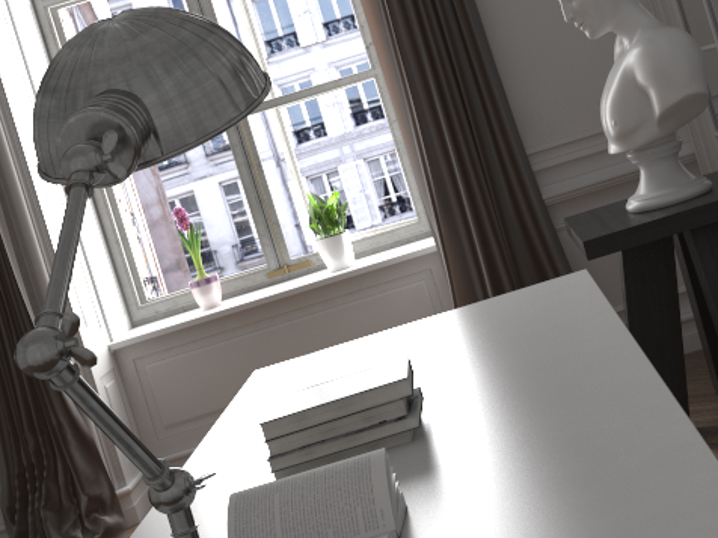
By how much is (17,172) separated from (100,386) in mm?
935

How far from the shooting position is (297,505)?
1846 millimetres

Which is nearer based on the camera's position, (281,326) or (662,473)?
(662,473)

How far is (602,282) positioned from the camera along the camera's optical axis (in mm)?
5406

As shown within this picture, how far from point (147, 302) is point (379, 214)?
9.50 ft

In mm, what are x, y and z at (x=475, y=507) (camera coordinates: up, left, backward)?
(-314, -157, -1819)

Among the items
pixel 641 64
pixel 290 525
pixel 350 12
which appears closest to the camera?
pixel 290 525

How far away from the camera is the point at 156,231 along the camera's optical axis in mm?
9015

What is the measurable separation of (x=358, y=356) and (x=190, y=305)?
10.1ft

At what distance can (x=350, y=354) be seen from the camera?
3314mm

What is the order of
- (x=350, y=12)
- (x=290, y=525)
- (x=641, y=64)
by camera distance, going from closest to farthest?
(x=290, y=525), (x=641, y=64), (x=350, y=12)

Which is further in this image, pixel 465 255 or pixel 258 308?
pixel 258 308

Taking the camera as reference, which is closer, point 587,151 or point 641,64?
point 641,64

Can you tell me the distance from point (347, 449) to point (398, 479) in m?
0.21

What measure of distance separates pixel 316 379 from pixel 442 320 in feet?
1.33

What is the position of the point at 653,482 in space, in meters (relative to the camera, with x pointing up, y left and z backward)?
(-0.26, -0.37, -1.67)

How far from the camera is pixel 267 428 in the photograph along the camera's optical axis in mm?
2289

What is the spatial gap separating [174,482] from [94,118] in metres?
0.29

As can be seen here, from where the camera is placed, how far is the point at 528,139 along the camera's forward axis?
5357mm

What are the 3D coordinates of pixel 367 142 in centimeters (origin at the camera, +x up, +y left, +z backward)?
(85, -5, -895)

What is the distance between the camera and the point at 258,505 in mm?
1869

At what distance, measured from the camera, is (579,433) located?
1994 millimetres

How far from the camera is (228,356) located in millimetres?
5928
